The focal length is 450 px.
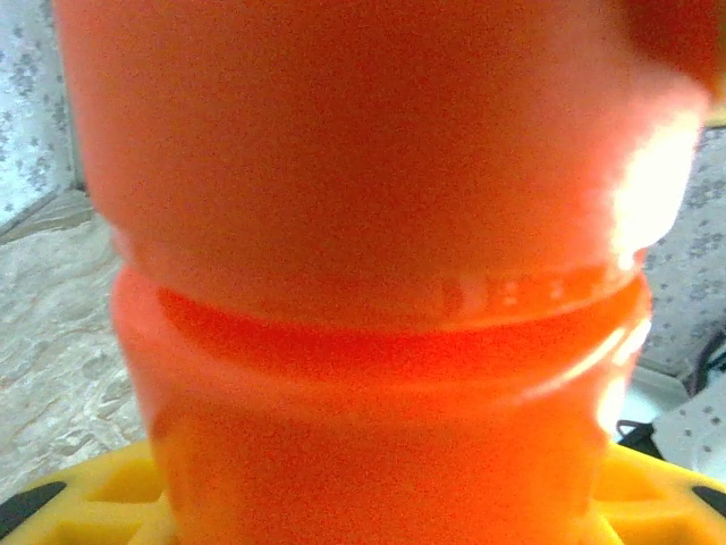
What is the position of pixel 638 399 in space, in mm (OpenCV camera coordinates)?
(427, 199, 698)

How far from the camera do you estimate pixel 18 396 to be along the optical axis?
403 millimetres

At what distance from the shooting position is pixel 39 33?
1.645 feet

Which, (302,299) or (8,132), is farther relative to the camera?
(8,132)

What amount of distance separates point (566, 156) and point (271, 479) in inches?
1.81

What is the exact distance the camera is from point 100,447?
1.292 ft

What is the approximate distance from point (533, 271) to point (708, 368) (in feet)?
2.796

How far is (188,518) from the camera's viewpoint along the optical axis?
56 mm

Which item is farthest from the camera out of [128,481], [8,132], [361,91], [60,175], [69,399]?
[60,175]

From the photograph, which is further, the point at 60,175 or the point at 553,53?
the point at 60,175

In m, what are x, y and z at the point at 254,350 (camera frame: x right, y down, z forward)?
(-0.012, 0.008, 0.048)

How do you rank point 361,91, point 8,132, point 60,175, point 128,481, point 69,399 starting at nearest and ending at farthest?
1. point 361,91
2. point 128,481
3. point 69,399
4. point 8,132
5. point 60,175

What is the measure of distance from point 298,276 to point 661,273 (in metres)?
0.774

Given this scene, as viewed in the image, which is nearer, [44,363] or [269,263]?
[269,263]

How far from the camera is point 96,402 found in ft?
1.381

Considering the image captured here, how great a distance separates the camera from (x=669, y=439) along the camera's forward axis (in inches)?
15.85

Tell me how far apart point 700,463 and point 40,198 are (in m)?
0.799

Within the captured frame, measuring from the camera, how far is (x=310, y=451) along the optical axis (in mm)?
46

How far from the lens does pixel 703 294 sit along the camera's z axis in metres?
0.683

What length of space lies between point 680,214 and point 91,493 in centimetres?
73.8

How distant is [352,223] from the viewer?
0.043 m

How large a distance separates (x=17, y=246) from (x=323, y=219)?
0.633m

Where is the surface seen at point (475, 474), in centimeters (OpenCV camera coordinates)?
(1.2, 2.2, 4.8)
